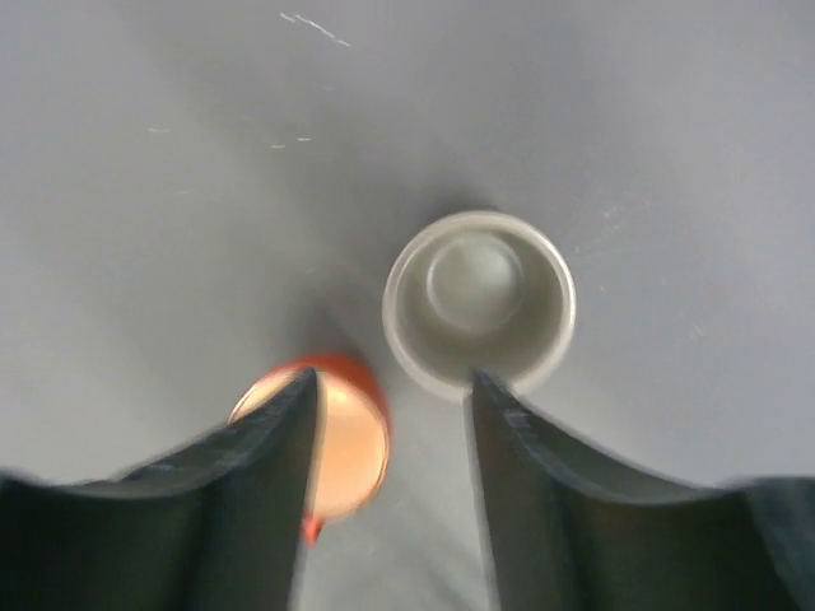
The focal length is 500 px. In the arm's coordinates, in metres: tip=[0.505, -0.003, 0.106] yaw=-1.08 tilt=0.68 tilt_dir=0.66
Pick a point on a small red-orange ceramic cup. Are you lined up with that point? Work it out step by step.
Small red-orange ceramic cup: pixel (352, 442)
Spot straight below the gripper: (419, 322)
Gap right in the image ≈ -0.022 m
Gap up in the image ≈ -0.041 m
Image right, in the arm's axes = (cos(yaw), sin(yaw)) = (cos(-1.08), sin(-1.08)) = (0.471, -0.882)
Image up, in the arm's axes = (-sin(yaw), cos(yaw)) = (0.882, 0.471)
Move = gap right * image right + gap up * image up = -0.022 * (0.471, -0.882) + (-0.041) * (0.882, 0.471) = (-0.047, 0.000) m
Target = tip + move = (0.505, -0.003) + (-0.047, 0.000) = (0.458, -0.003) m
Length of the move = sqrt((-0.047)^2 + 0.000^2) = 0.047 m
Lined up (within 0.02 m)? 0.047 >= 0.02, so no
